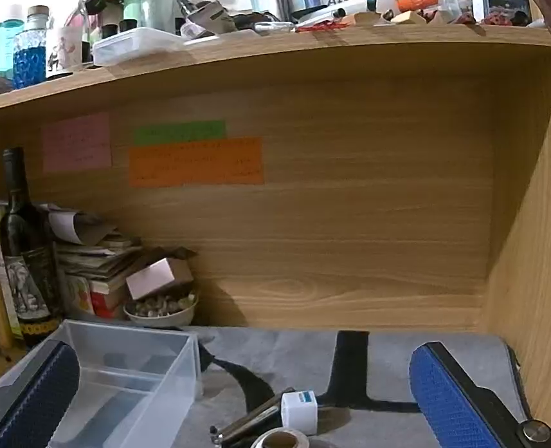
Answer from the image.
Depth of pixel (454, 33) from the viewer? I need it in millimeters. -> 264
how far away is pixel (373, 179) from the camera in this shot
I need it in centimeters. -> 51.9
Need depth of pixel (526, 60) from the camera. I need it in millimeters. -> 307
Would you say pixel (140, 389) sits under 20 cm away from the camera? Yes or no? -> No.
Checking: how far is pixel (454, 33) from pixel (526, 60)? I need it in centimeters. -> 11.2
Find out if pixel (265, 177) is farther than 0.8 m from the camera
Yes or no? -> No.
